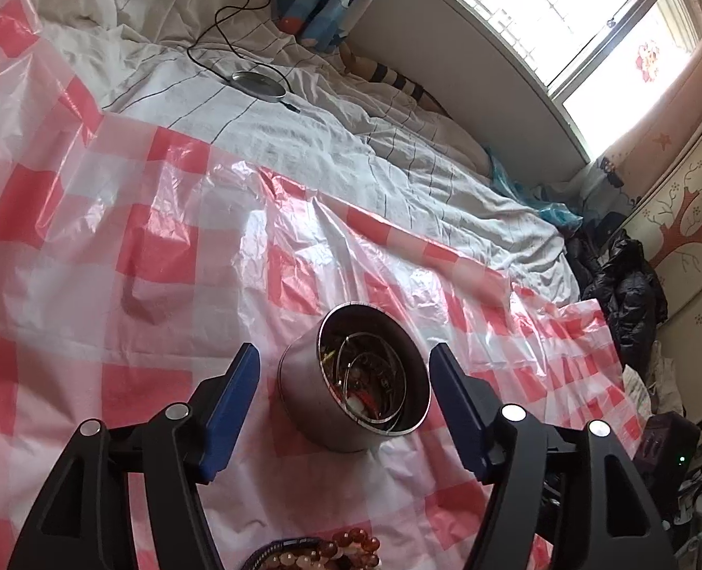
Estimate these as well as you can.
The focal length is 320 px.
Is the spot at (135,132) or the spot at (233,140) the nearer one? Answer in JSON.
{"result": "spot at (135,132)"}
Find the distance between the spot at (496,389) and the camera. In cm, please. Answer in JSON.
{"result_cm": 33.5}
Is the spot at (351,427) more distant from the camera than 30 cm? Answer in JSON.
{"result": false}
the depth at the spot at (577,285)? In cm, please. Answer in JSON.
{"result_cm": 85.8}
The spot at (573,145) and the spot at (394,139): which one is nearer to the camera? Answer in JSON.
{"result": "spot at (394,139)"}
